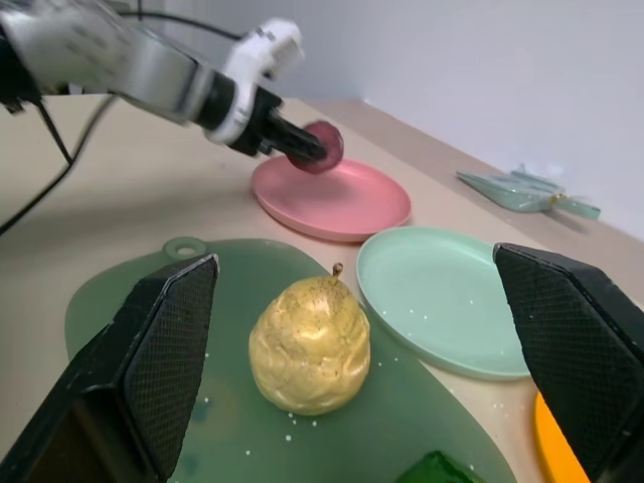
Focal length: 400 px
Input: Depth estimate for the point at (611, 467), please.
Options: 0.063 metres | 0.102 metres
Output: 0.063 metres
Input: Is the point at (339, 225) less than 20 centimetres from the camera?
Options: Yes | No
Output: No
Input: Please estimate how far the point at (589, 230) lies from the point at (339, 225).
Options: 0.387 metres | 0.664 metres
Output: 0.387 metres
